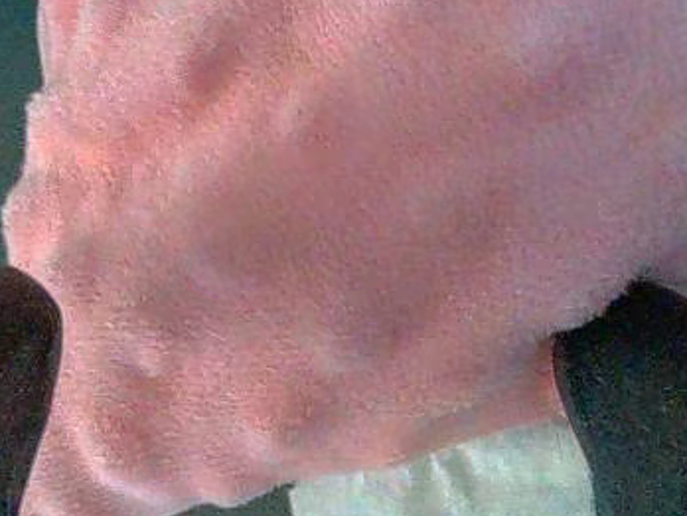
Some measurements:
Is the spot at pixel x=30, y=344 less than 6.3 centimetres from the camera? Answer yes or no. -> No
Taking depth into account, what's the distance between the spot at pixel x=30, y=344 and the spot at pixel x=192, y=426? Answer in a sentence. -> The distance is about 3.0 centimetres.
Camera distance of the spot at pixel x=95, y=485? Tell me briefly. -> Close to 11.8 centimetres.
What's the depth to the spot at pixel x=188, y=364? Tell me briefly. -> Depth: 10.8 centimetres.
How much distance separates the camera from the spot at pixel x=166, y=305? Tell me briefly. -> About 10.7 centimetres.
